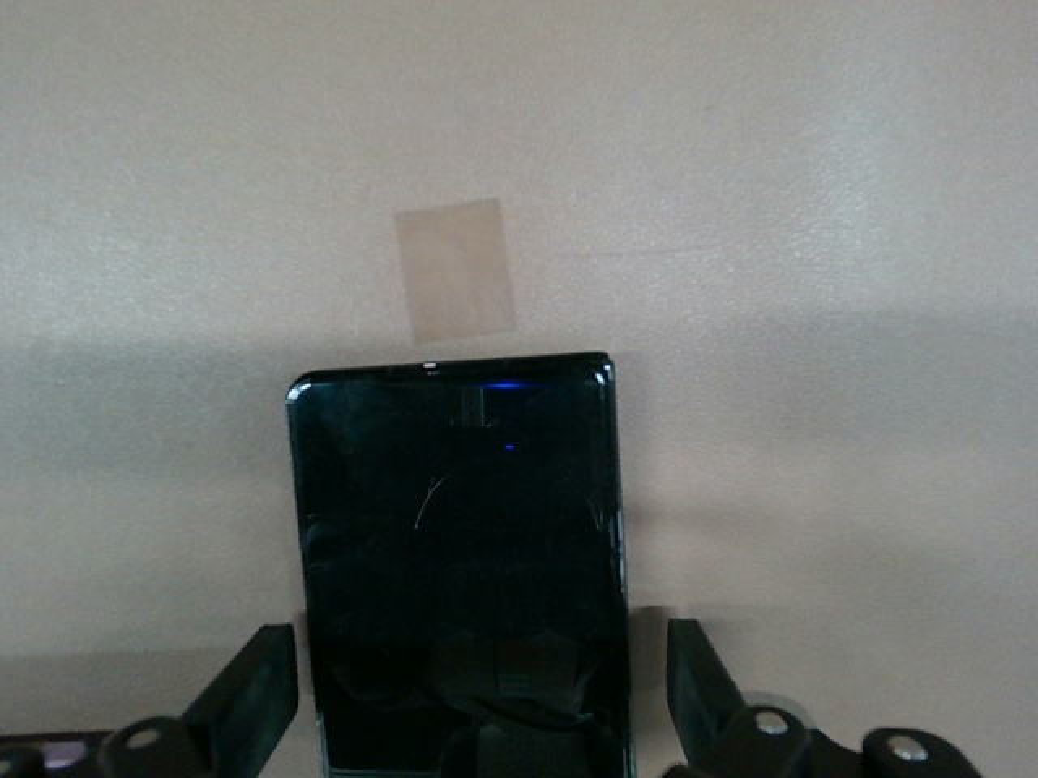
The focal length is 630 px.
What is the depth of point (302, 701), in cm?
15.1
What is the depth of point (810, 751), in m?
0.099
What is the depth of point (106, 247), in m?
0.140
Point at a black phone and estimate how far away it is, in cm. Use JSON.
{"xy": [459, 482], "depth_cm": 13.4}
